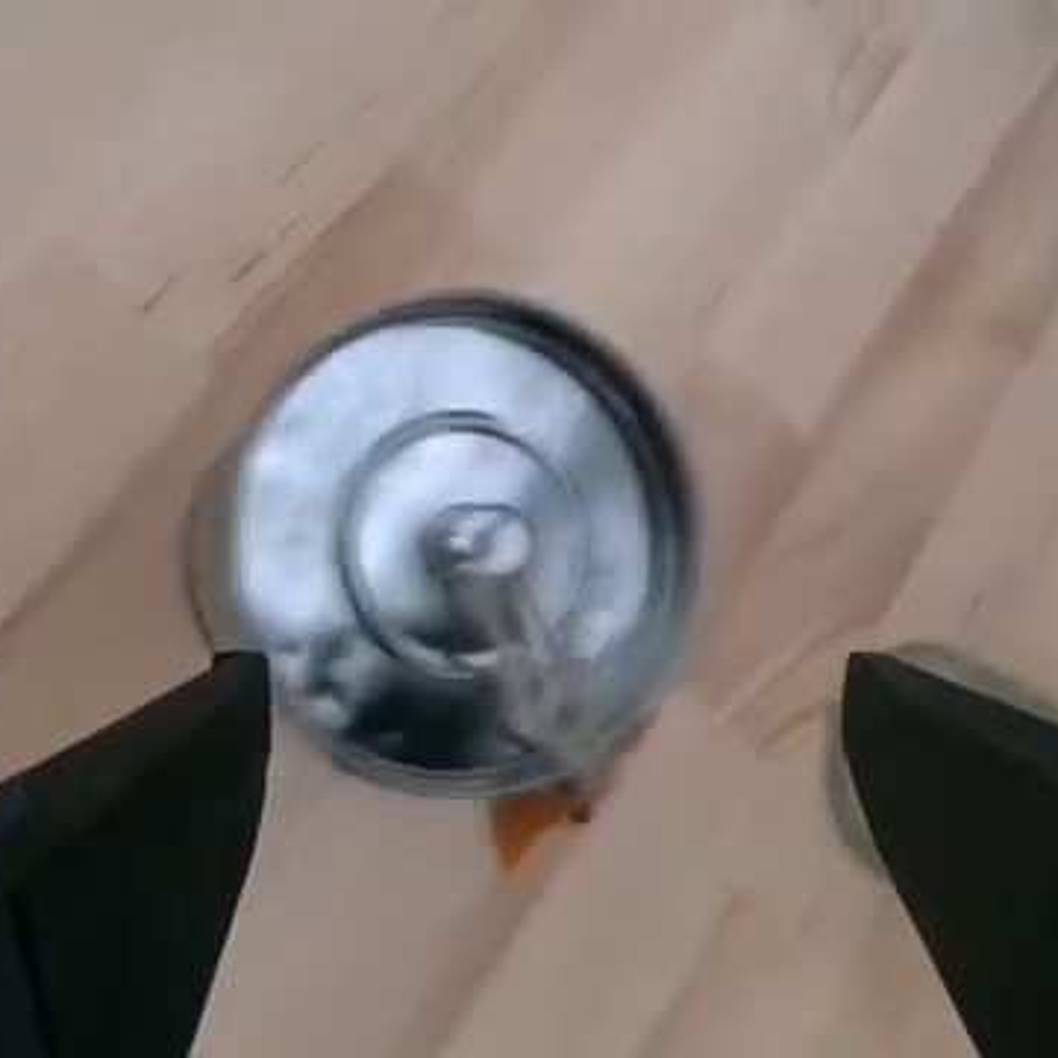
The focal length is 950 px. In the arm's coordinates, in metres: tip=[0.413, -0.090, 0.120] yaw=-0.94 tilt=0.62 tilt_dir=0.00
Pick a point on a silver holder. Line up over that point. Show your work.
Silver holder: at (451, 545)
Where the gripper would land: (462, 697)
Error right in the image ≈ -0.003 m
Error up in the image ≈ 0.023 m
Image right, in the arm's axes = (cos(yaw), sin(yaw)) = (cos(-0.94), sin(-0.94)) = (0.590, -0.808)
Image up, in the arm's axes = (-sin(yaw), cos(yaw)) = (0.808, 0.590)
Move = error right × image right + error up × image up = -0.003 × (0.590, -0.808) + 0.023 × (0.808, 0.590) = (0.017, 0.016) m
Goal = tip + move = (0.413, -0.090) + (0.017, 0.016) = (0.430, -0.074) m
Distance to move = √(0.017² + 0.016²) = 0.023 m
Lined up before the move (within 0.02 m)? 0.023 ≥ 0.02, so no
